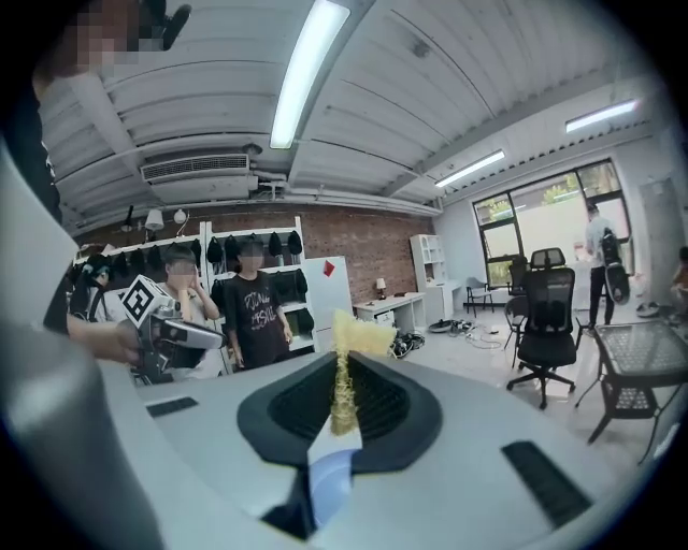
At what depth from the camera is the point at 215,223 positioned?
1899 mm

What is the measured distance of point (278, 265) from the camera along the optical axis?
208.0 cm

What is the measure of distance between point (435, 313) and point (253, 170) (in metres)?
4.034

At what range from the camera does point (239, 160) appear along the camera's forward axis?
139.0cm

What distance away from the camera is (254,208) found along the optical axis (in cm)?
215.7

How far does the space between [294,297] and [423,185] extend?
3.368m

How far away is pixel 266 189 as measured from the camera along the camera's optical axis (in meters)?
2.094

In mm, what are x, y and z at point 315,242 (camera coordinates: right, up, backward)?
(-442, 485, -2564)

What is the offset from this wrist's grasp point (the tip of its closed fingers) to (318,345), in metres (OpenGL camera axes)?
(-0.268, -0.782, -1.636)

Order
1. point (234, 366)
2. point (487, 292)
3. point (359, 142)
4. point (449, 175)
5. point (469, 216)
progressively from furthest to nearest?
point (469, 216) > point (487, 292) > point (449, 175) > point (359, 142) > point (234, 366)

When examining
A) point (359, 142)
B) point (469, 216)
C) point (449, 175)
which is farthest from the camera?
point (469, 216)

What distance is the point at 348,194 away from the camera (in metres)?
2.448

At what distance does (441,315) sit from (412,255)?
58.39 inches

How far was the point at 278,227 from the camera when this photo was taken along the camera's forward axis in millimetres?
2313

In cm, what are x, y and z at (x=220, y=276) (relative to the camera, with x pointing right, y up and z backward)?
(-119.8, -4.3, -137.4)

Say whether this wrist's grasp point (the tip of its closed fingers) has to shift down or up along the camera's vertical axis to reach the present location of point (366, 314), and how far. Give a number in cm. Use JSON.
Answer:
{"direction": "down", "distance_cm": 59.0}

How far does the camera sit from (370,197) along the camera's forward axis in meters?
2.637

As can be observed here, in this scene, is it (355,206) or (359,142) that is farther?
(355,206)

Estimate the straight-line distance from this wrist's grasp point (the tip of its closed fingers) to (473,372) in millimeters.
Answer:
2168

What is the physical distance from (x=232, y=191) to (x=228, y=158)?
1.713 feet

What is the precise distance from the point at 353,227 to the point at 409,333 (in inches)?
83.28

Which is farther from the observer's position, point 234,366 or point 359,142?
point 359,142

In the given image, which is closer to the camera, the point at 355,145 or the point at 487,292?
the point at 355,145

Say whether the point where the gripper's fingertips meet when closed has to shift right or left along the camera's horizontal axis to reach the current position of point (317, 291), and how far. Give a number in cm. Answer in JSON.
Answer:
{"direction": "left", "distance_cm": 28.7}

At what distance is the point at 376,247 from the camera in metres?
3.135

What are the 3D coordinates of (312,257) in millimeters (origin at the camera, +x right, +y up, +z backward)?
(-483, 237, -2518)

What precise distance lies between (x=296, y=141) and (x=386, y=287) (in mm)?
2782
